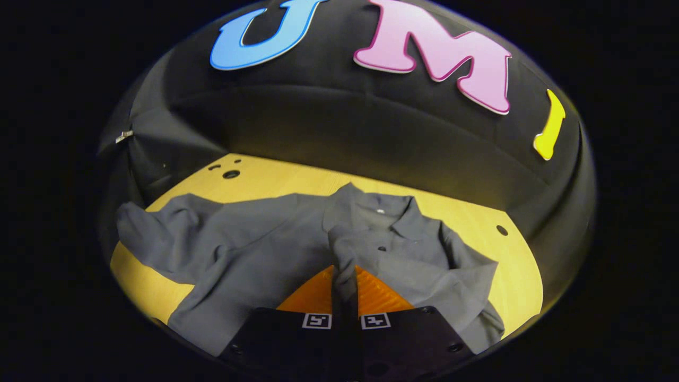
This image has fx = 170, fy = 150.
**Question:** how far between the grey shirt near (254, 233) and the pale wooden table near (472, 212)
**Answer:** 57.4 centimeters.

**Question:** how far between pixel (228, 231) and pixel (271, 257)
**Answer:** 10.1 centimeters.

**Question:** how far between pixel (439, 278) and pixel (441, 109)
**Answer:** 35.5 centimeters.

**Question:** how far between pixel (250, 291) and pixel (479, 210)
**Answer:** 64.1 centimeters.

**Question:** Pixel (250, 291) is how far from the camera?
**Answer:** 16.6 centimeters.

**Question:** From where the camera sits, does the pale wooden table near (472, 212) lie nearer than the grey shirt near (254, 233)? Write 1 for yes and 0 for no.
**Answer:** 0

